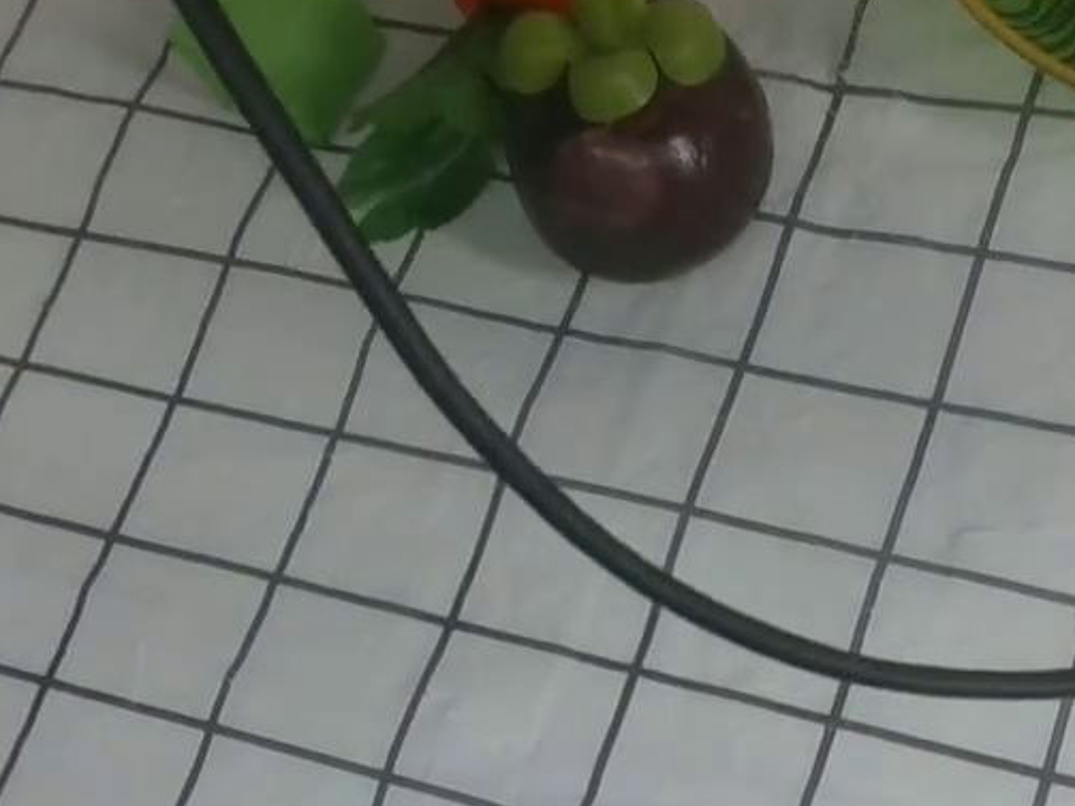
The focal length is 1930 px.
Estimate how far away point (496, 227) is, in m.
0.494
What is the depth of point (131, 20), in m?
0.552
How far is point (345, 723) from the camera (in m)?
0.454
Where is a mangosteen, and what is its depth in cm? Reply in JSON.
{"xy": [637, 133], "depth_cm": 43.2}
